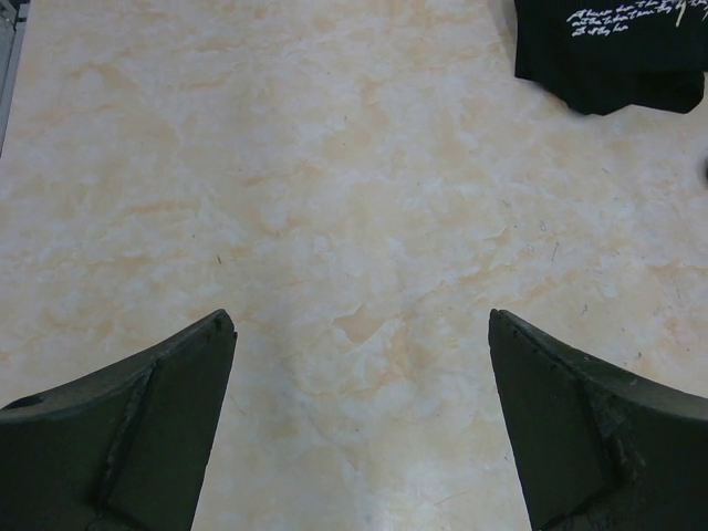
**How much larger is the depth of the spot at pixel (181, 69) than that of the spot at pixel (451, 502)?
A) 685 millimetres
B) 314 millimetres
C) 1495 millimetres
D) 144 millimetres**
D) 144 millimetres

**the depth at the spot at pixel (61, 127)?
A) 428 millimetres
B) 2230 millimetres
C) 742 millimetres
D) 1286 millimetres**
A) 428 millimetres

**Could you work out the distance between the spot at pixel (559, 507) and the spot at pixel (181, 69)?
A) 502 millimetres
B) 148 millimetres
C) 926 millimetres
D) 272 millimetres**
A) 502 millimetres

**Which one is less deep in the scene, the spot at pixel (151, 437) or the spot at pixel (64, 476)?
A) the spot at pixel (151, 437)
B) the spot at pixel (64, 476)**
B) the spot at pixel (64, 476)

